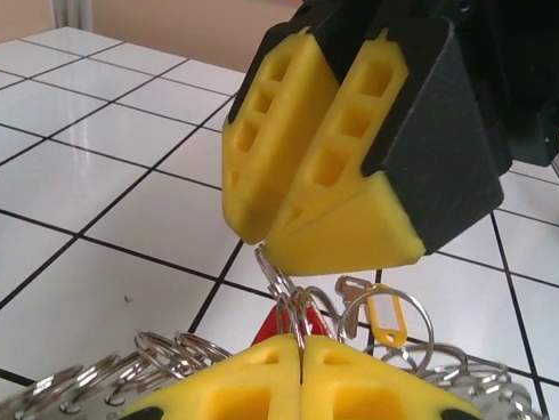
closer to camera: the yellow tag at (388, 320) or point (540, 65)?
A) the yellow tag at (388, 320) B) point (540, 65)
B) point (540, 65)
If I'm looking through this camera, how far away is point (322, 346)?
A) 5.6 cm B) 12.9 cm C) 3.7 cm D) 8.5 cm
D) 8.5 cm
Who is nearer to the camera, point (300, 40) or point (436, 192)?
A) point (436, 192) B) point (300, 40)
A) point (436, 192)
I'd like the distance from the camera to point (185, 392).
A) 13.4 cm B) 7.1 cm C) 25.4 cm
B) 7.1 cm
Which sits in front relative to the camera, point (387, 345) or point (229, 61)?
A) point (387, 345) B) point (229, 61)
A) point (387, 345)
